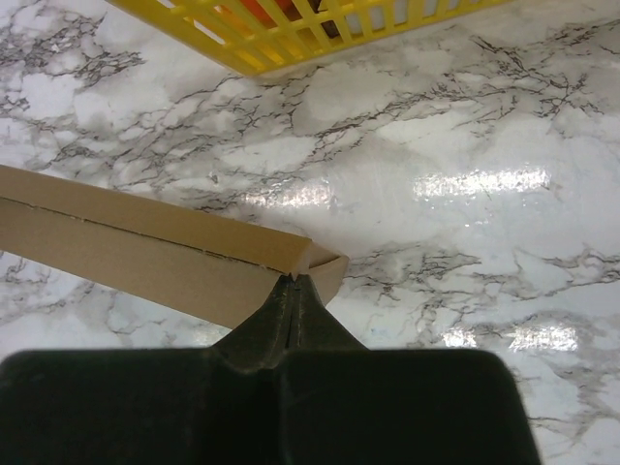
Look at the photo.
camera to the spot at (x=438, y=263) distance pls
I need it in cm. 27.0
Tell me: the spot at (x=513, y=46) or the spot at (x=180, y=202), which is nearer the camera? spot at (x=513, y=46)
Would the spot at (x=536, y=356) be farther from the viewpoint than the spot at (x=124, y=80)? No
